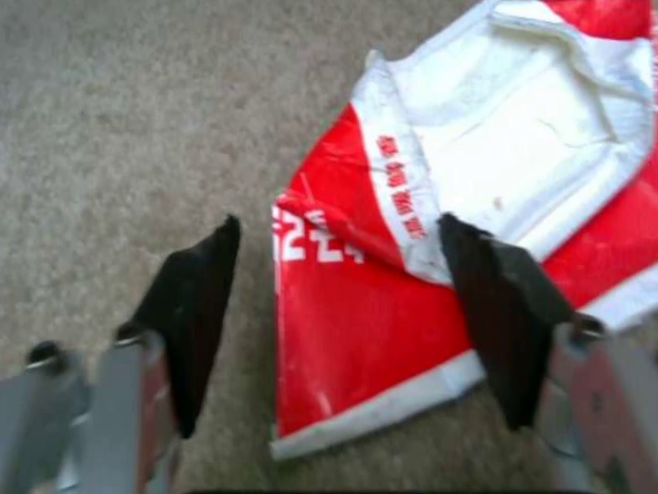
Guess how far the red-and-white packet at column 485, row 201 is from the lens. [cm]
13 centimetres
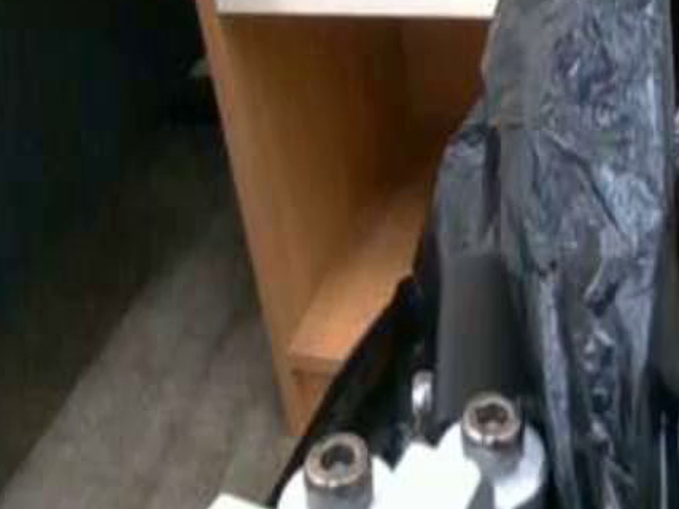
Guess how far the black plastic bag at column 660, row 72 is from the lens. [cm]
10 centimetres
